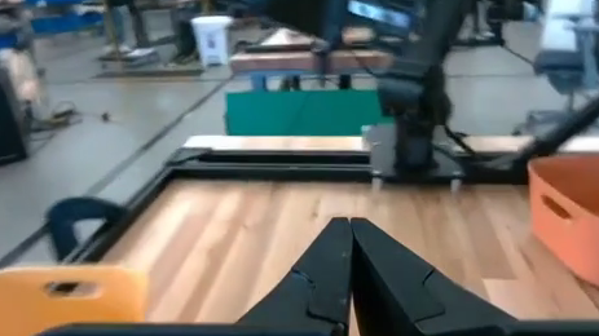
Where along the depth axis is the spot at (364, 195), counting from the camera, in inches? 22.6 in.
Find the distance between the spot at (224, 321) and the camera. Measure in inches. 15.5 in.
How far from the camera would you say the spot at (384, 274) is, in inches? 2.9 in.
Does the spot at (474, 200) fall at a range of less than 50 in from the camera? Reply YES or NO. YES.
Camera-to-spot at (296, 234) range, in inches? 19.7 in.
